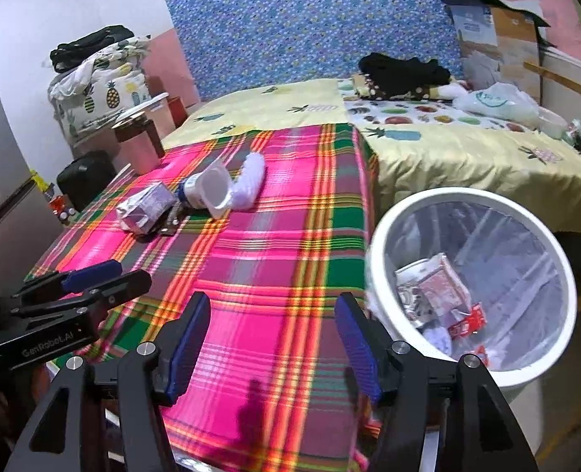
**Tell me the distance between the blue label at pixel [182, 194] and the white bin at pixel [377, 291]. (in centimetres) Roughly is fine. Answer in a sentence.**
The blue label at pixel [182, 194] and the white bin at pixel [377, 291] are 27 cm apart.

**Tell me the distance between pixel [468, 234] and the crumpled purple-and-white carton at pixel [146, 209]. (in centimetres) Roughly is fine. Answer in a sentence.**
Pixel [468, 234] and the crumpled purple-and-white carton at pixel [146, 209] are 43 cm apart.

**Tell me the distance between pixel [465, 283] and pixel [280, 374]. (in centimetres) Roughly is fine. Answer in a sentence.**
Pixel [465, 283] and pixel [280, 374] are 30 cm apart.

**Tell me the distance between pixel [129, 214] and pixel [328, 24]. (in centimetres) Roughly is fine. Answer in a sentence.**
Pixel [129, 214] and pixel [328, 24] are 138 cm apart.

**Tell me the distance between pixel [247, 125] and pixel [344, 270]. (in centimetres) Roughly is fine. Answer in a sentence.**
Pixel [247, 125] and pixel [344, 270] are 81 cm apart.

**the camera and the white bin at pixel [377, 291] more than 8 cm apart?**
Yep

